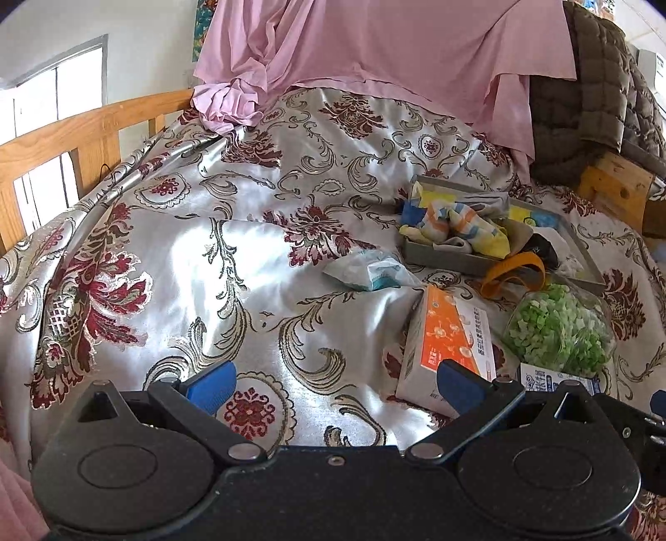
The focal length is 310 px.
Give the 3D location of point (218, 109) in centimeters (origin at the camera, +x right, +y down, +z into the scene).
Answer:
(-29.4, -44.2, 64.1)

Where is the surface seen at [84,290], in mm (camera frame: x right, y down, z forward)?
(-211, 2, 198)

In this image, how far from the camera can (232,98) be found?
0.698 meters

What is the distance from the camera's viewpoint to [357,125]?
2.124 feet

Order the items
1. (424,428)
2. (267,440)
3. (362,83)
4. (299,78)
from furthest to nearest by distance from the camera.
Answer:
(299,78) → (362,83) → (424,428) → (267,440)

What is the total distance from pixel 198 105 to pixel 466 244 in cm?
67.9

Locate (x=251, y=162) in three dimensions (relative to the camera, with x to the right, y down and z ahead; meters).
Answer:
(-0.159, -0.233, 0.531)

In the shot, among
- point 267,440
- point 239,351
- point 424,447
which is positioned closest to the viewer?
point 424,447

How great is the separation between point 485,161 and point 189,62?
3.733 feet

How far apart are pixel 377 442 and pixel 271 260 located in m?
0.206

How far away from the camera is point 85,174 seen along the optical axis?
36.4 cm

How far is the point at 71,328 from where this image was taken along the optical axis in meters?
0.179

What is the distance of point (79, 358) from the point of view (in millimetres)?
164

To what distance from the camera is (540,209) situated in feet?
1.813

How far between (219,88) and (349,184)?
52.1cm

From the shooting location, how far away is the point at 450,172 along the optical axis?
61.2cm

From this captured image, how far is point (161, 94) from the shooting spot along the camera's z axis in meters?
0.529

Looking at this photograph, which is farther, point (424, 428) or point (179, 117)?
point (179, 117)

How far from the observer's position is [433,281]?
39.8 centimetres

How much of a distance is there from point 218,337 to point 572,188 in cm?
92.8

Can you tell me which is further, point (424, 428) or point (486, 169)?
point (486, 169)

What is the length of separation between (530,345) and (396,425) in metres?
0.195

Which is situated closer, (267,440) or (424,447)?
(424,447)
